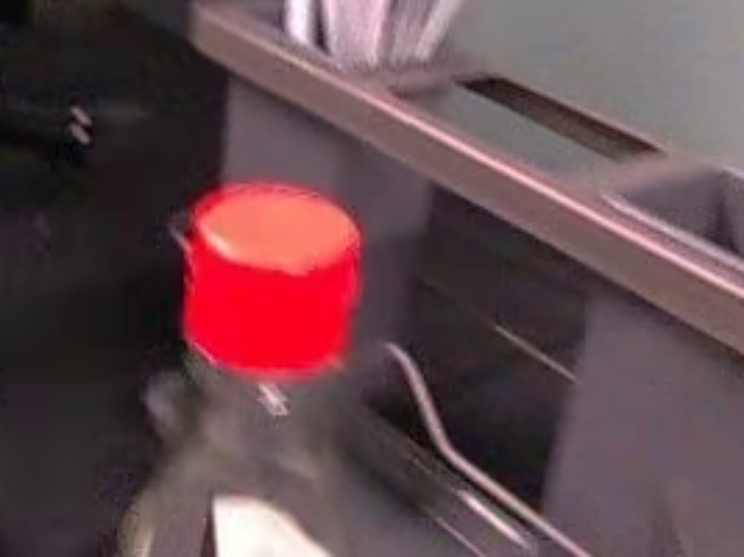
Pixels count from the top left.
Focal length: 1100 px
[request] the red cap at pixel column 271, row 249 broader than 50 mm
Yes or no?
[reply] no
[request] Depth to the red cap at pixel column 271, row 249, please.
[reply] Somewhere near 18.4 cm.
